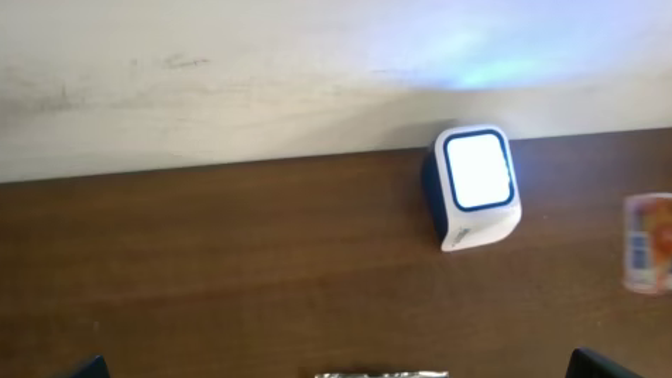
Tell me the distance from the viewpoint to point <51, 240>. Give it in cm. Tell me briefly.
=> The distance between the lens and point <51, 240> is 49 cm.
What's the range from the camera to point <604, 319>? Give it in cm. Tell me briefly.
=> The photo places point <604, 319> at a depth of 52 cm.
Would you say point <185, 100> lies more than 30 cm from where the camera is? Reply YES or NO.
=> YES
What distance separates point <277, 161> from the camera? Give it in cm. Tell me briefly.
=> The range from the camera to point <277, 161> is 56 cm.
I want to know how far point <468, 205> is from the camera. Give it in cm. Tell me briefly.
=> Looking through the camera, point <468, 205> is about 49 cm away.
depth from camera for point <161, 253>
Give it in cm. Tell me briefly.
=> The scene depth at point <161, 253> is 50 cm.
